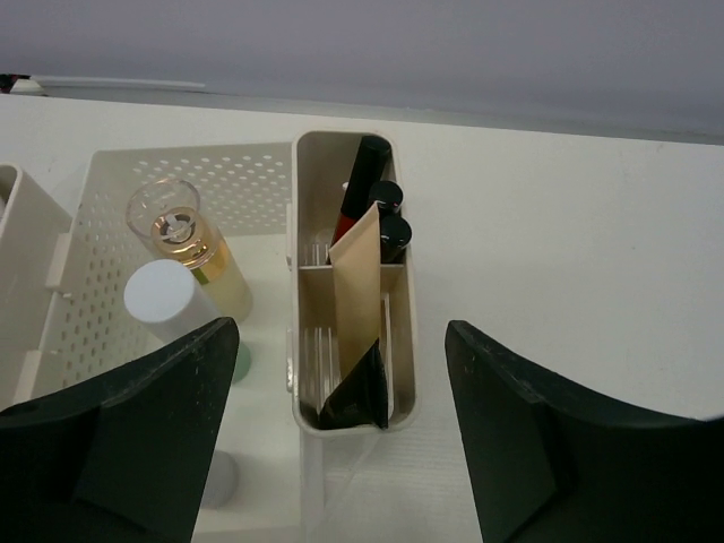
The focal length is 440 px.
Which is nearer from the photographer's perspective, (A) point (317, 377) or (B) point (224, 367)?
(B) point (224, 367)

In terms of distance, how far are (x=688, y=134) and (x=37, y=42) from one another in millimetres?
596

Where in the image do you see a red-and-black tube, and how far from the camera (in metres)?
(360,187), 0.191 metres

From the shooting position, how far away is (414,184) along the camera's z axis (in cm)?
35.8

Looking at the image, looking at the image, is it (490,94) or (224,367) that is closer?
(224,367)

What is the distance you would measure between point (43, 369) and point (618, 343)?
333 mm

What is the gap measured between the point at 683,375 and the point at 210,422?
1.007 ft

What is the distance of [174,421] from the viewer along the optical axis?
98mm

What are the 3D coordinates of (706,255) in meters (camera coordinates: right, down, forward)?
(0.263, -0.018, 0.329)

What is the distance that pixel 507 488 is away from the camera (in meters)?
0.088

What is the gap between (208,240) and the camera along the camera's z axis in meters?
0.224

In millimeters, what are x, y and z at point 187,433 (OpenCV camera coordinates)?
(-41, 37, 106)

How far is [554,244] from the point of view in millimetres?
334

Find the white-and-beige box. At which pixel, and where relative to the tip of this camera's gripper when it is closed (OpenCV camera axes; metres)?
[102, 194], offset (-0.137, -0.064, 0.094)

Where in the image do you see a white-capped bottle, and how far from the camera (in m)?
[164,300], 0.184 m

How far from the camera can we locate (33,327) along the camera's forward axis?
194 mm

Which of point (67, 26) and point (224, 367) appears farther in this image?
point (67, 26)

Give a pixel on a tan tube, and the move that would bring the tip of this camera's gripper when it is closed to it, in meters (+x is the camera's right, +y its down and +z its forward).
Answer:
(356,283), offset (0.005, -0.015, 0.017)

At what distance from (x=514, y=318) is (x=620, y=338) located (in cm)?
7.3

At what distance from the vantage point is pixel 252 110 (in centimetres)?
41.1

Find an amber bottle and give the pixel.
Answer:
[208, 266]

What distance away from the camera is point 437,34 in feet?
1.144
